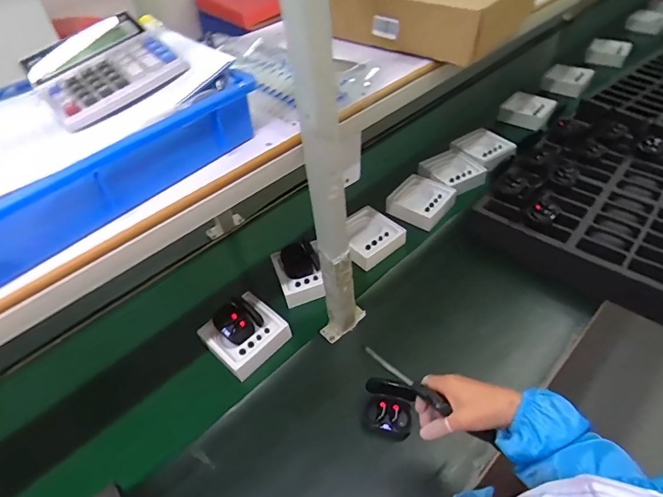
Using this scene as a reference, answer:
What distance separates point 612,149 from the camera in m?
1.064

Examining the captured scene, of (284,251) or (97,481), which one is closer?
(284,251)

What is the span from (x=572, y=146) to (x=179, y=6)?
0.973 m

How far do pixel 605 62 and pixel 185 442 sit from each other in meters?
1.929

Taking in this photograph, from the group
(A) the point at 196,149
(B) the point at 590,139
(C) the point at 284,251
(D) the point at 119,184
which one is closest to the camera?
(D) the point at 119,184

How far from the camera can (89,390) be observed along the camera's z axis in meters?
1.260

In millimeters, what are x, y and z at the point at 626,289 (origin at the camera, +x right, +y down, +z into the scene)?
(592, 82, 823)

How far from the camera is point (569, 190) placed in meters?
0.969

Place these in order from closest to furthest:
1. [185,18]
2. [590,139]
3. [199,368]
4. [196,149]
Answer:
[196,149]
[185,18]
[590,139]
[199,368]

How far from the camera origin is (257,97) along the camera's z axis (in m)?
0.637

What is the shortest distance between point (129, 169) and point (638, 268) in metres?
0.900

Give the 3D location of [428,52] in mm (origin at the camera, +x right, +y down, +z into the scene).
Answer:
(165, -334, 702)

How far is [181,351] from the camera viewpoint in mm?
1315

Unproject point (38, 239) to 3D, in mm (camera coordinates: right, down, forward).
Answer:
(-286, -9, 407)

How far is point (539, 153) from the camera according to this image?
1030 mm

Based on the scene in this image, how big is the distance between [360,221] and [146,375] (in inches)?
33.64

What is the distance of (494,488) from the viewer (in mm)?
643

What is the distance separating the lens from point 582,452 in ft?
1.364

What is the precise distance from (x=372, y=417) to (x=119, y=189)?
532 mm

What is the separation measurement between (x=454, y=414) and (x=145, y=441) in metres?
1.081

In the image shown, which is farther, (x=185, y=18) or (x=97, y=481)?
(x=97, y=481)

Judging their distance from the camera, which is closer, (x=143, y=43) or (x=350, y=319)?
(x=143, y=43)

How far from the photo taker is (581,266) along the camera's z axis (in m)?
0.861
